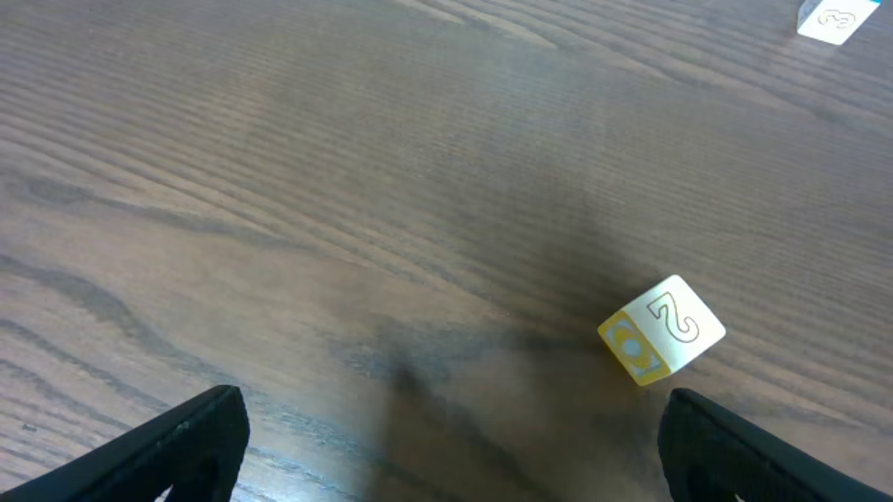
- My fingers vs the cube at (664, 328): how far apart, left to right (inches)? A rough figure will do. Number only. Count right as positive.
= 3
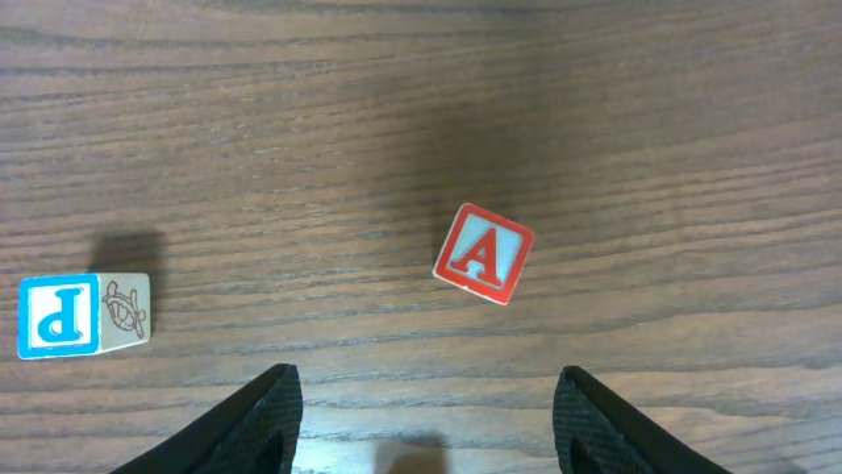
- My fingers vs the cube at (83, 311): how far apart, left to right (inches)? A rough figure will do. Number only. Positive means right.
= -5
